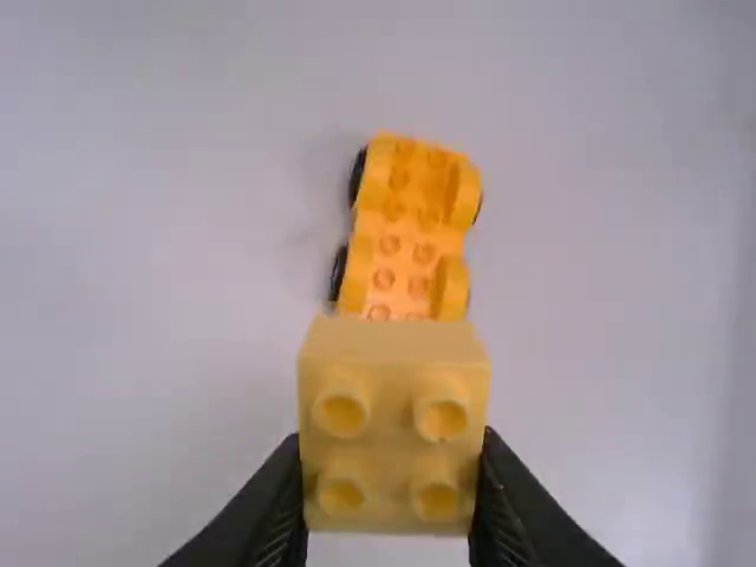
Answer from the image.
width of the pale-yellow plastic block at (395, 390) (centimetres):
3.1
